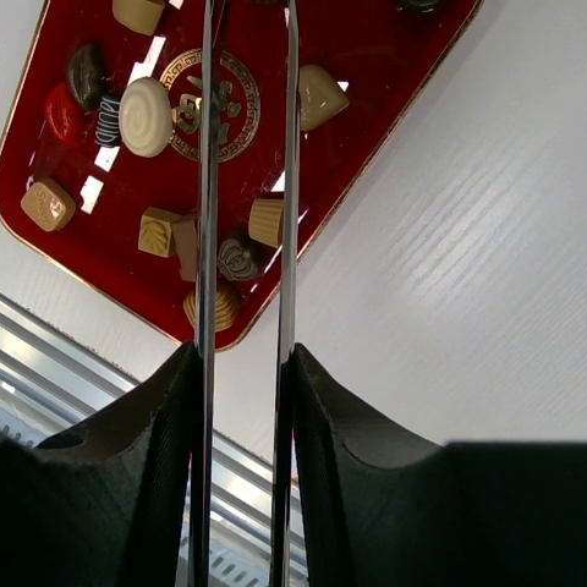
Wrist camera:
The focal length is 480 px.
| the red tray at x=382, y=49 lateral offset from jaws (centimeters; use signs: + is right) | +6.0 |
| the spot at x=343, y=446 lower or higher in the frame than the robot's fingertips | lower |
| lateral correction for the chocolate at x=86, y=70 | left |
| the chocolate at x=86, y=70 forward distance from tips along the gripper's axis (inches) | 6.0 |
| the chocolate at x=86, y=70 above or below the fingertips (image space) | above |
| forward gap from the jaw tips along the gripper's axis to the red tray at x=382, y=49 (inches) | 5.5 |
